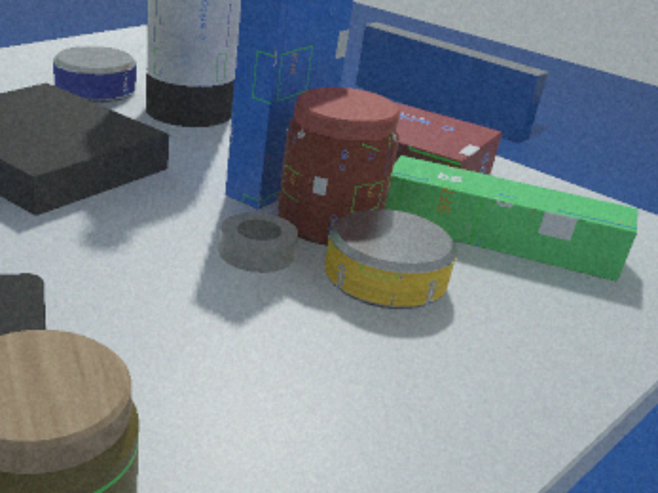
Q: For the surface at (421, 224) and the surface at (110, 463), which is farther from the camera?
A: That's the surface at (421, 224).
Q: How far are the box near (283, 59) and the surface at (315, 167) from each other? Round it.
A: About 0.09 metres.
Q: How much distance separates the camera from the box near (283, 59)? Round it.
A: Close to 0.60 metres.
